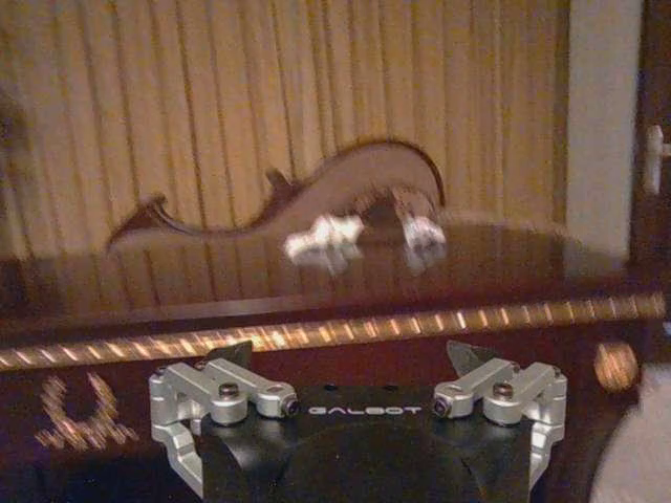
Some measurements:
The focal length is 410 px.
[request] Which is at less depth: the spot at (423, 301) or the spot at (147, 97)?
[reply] the spot at (423, 301)
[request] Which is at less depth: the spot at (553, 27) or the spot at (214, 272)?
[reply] the spot at (214, 272)
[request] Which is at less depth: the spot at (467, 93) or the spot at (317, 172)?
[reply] the spot at (317, 172)
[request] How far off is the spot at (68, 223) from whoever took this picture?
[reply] Its depth is about 2.46 m.
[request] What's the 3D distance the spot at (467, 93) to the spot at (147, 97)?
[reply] Looks like 1.88 m.
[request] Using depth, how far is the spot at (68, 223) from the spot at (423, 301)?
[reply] Around 2.67 m.
